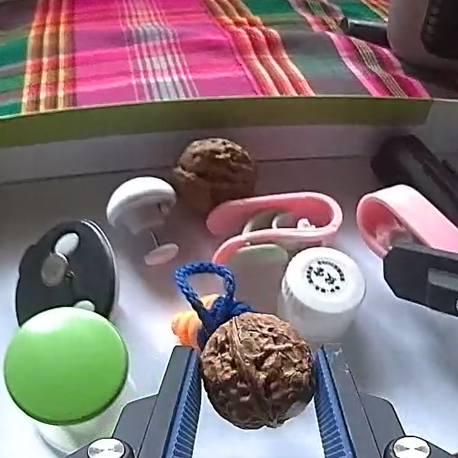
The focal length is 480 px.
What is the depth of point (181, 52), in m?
0.269
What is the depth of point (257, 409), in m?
0.108
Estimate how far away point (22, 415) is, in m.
0.127
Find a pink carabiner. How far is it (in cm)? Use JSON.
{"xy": [275, 217], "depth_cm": 17.2}
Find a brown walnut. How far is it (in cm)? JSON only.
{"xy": [256, 370], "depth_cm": 10.8}
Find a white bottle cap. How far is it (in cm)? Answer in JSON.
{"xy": [321, 288], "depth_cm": 14.9}
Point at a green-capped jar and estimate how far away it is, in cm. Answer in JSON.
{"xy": [65, 367], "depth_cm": 10.8}
